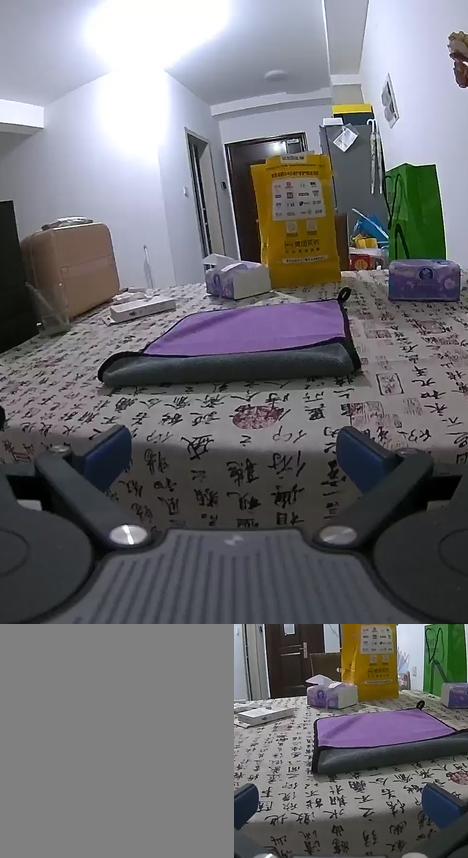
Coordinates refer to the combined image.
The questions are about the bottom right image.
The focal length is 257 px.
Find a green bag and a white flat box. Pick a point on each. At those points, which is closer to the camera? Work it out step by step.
Green bag: at (444, 658), depth ≈ 83.0 cm
White flat box: at (266, 713), depth ≈ 65.9 cm
Depths: 65.9 < 83.0
Answer: white flat box
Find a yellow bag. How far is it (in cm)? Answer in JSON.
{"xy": [371, 651], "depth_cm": 80.2}
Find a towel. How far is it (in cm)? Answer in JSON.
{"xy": [387, 731], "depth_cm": 52.0}
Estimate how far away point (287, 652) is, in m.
4.891
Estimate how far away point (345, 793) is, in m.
0.309
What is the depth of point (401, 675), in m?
2.475
